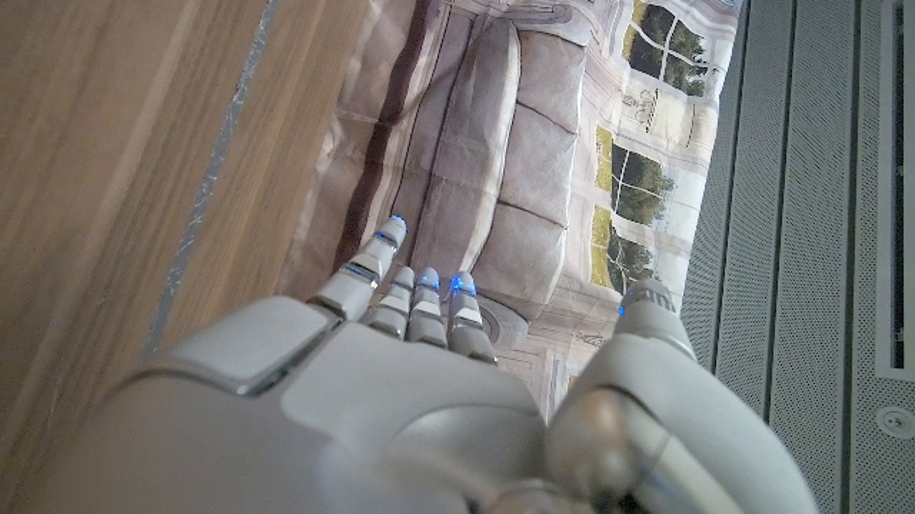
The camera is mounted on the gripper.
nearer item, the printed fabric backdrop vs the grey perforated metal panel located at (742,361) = The printed fabric backdrop
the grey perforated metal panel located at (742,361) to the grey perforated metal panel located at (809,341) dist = 19.9 centimetres
